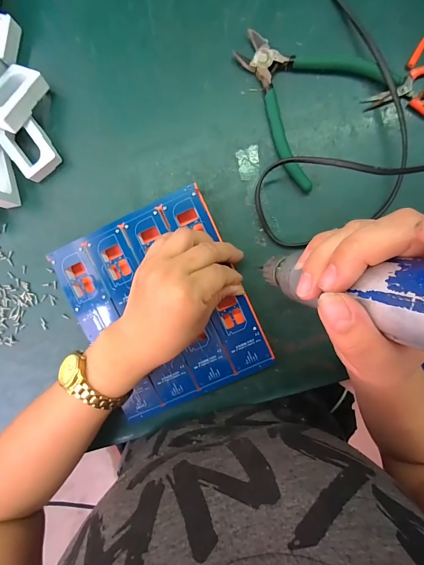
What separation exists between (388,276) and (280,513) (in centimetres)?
14.0

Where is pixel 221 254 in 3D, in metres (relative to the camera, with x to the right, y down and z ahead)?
(0.008, -0.023, 0.247)

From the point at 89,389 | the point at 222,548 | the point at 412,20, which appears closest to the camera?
the point at 222,548

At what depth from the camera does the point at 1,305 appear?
0.32 m

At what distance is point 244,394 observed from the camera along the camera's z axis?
1.009 feet

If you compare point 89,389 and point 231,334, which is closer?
point 89,389

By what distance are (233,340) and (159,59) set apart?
0.933 ft

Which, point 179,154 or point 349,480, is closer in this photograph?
point 349,480

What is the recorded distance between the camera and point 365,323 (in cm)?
12.7

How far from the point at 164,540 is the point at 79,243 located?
249mm

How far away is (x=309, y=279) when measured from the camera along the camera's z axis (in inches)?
6.01

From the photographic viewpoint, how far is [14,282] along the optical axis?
0.32 metres

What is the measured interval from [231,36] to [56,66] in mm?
175

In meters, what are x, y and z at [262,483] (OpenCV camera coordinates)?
(0.030, 0.120, 0.168)

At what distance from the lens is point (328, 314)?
132 mm

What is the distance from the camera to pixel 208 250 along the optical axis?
23.5cm

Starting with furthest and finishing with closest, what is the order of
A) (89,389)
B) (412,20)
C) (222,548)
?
(412,20) → (89,389) → (222,548)

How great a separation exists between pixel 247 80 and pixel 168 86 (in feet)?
0.25

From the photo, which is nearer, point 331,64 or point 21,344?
point 331,64

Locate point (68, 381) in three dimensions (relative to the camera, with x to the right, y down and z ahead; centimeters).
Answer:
(-11.5, 8.0, 23.4)

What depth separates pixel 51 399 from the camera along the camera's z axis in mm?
250

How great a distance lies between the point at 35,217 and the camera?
1.043 ft

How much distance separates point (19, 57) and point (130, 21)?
0.386 ft
